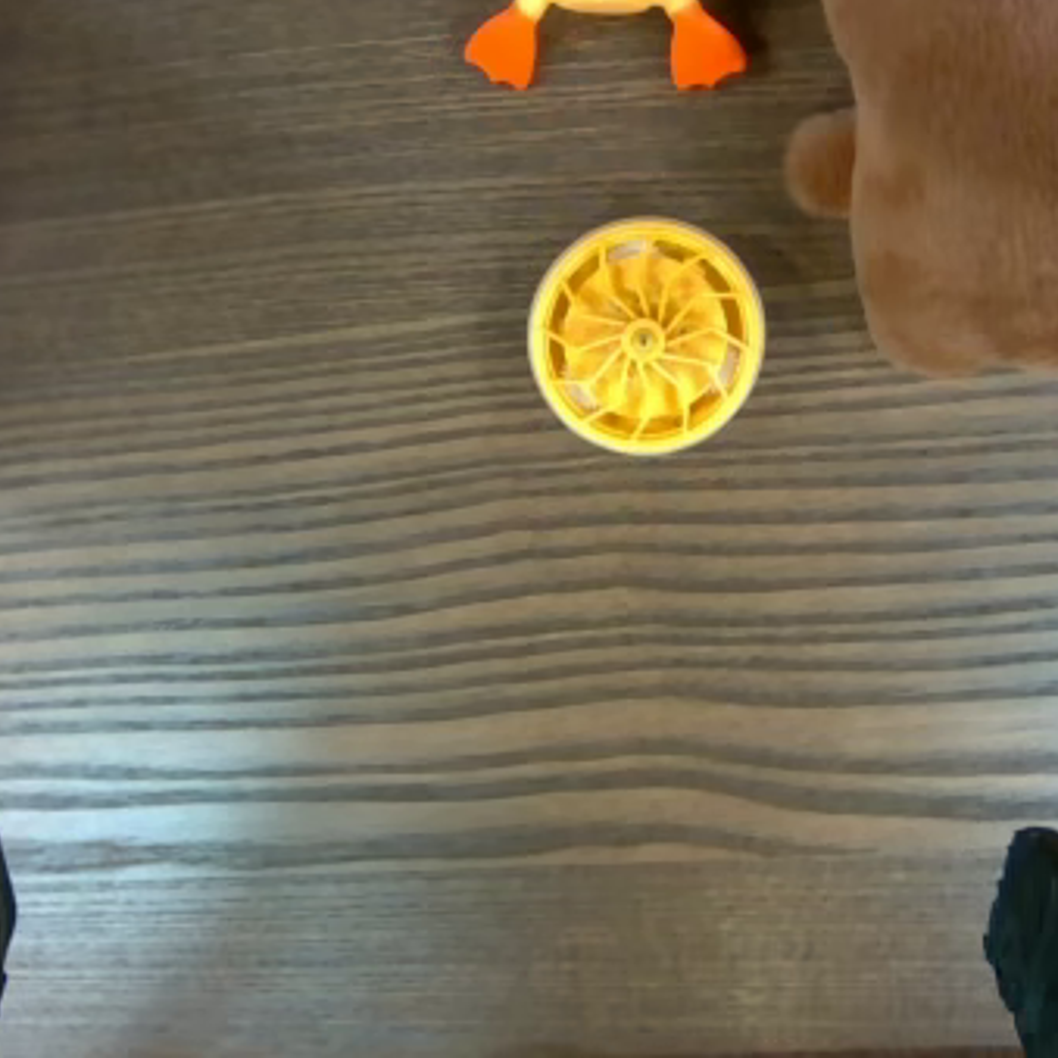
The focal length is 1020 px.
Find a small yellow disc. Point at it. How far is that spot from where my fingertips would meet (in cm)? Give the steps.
Where the fingertips would meet: pixel (515, 864), depth ~ 9.5 cm
Small yellow disc: pixel (647, 304), depth ~ 21.9 cm
Ahead = object depth - fingertip depth = 21.9 - 9.5 = 12.4 cm
Right of the fingertips ~ 2.8 cm
Down from the fingertips ~ -7.6 cm
Total distance = sqrt(ahead**2 + right**2 + down**2) = sqrt(12.4**2 + 2.8**2 + (-7.6)**2) = 14.8 cm
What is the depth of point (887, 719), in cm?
25.5
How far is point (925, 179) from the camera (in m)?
0.18
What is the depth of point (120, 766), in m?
0.29
